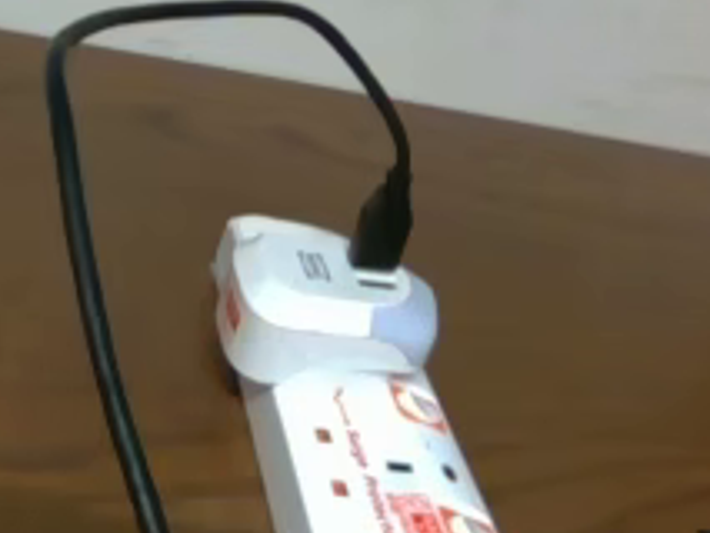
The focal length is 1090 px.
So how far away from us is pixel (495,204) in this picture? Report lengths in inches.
~23.0 inches

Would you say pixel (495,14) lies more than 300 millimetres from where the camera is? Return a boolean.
True

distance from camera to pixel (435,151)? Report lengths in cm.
~62.4 centimetres

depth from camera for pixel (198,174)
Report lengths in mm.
~516 millimetres

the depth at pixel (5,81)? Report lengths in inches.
~21.2 inches

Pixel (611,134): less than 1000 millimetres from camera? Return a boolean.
True

